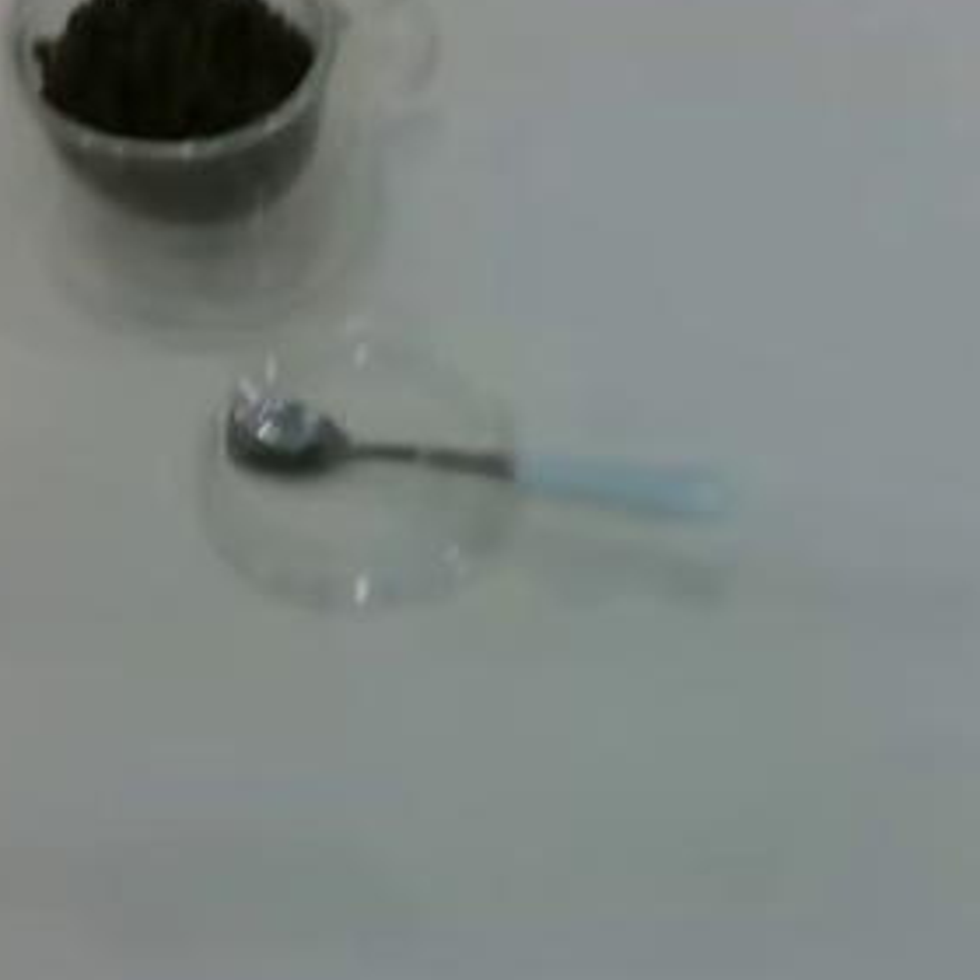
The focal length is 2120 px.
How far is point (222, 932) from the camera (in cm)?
51.7
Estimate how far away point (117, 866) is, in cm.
52.4
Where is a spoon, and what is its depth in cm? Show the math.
Position in the image: (278, 435)
Opposite edges: (224, 424), (723, 516)
Span in the image = √((723 - 224)² + (516 - 424)²) = 507 px
Physical span ≈ 13.7 cm
Distance = focal length × physical span / span in the image = 2120 × 13.7 / 507 = 57.3 cm
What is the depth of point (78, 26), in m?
0.55
